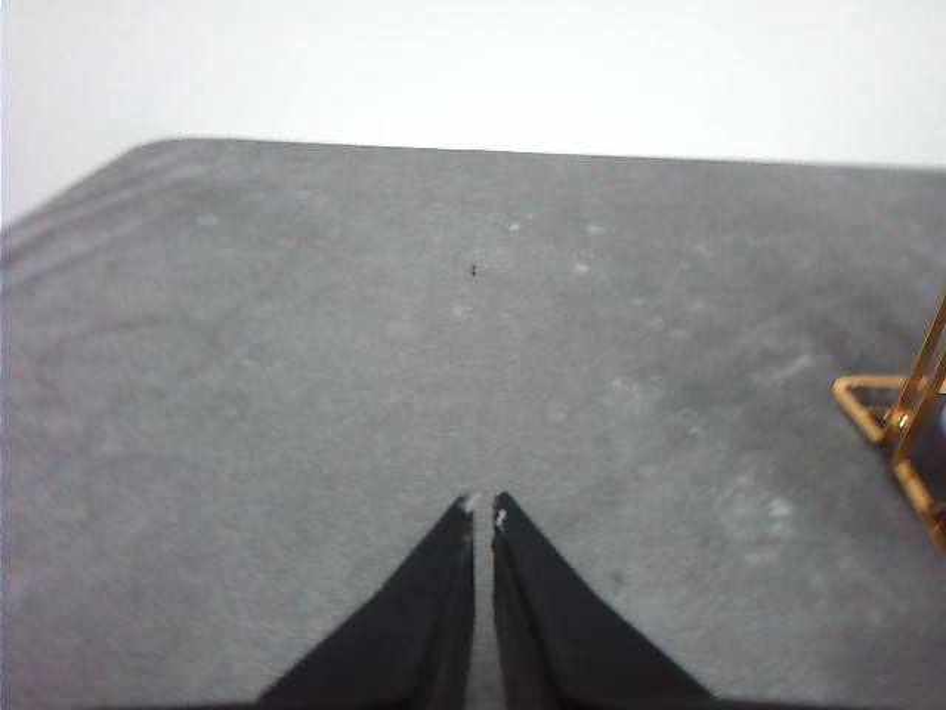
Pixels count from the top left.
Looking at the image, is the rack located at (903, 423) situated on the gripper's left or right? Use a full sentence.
With the gripper as reference, the rack located at (903, 423) sits to the right.
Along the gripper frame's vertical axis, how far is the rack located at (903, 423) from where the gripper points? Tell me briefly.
It's 0.067 m down.
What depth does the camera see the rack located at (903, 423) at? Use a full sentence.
The estimated depth of the rack located at (903, 423) from the camera is 0.309 m.
